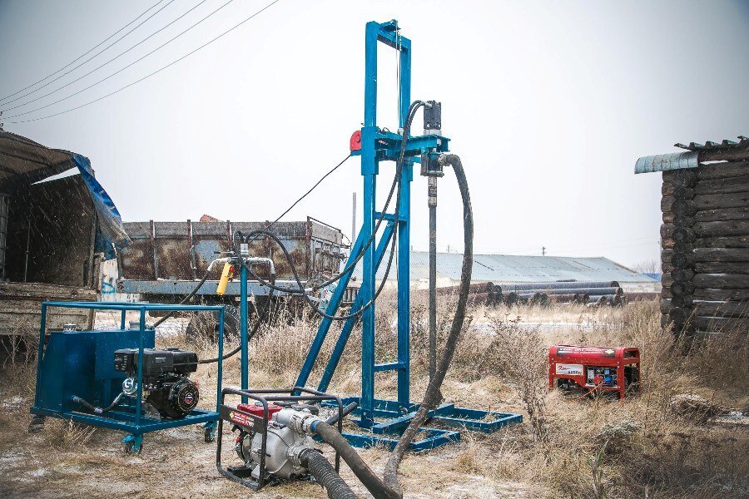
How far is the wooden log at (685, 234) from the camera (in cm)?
996.9
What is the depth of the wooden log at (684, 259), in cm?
994.5
